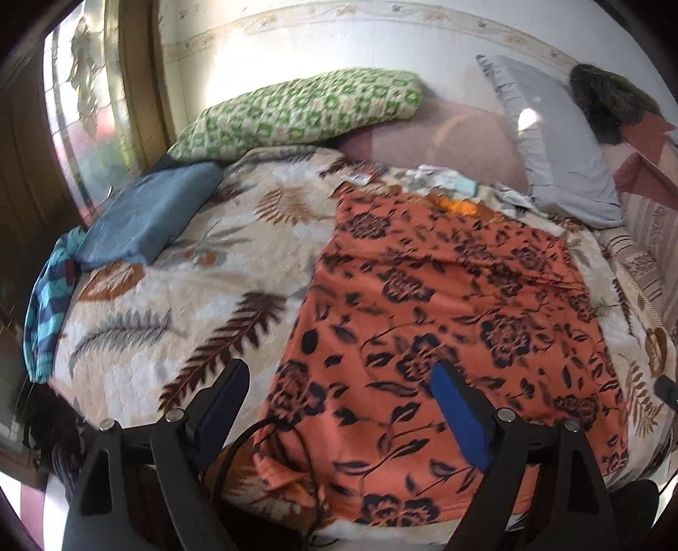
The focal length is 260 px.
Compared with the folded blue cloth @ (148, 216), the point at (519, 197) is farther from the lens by 122mm.
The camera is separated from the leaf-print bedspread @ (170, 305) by 286mm.
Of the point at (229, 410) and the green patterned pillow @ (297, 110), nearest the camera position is the point at (229, 410).
